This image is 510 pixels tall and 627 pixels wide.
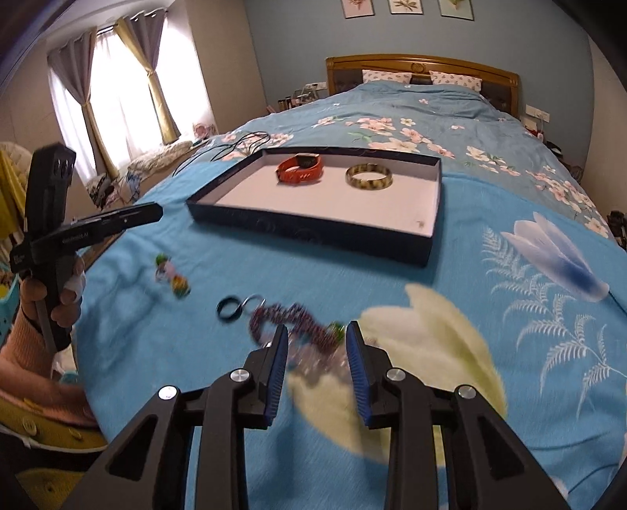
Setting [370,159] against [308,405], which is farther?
[370,159]

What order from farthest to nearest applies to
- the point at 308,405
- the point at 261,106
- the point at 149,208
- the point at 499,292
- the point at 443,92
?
the point at 261,106 > the point at 443,92 > the point at 149,208 > the point at 499,292 > the point at 308,405

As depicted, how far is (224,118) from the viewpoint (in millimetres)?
2085

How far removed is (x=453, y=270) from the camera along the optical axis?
17.7 cm

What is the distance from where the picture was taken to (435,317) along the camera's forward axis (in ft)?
0.493

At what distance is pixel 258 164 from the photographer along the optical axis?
386mm

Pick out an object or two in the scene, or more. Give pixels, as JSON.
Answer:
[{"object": "orange watch", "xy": [302, 169]}, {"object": "beaded bracelet", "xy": [298, 318]}]

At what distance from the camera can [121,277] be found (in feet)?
0.794

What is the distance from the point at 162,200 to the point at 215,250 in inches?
10.60

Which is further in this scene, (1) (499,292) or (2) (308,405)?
(1) (499,292)

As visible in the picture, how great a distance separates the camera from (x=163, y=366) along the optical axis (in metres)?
0.153

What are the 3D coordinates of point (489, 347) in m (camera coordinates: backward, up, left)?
(-0.125, -0.051, -0.117)

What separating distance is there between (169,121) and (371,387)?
279.0 cm

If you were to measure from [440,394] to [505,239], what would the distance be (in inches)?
8.18

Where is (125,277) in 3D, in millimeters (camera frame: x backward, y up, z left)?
(-240, -8, 243)

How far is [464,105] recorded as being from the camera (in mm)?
1087

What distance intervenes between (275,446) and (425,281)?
0.157 meters

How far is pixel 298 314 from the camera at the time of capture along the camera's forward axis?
0.167 metres
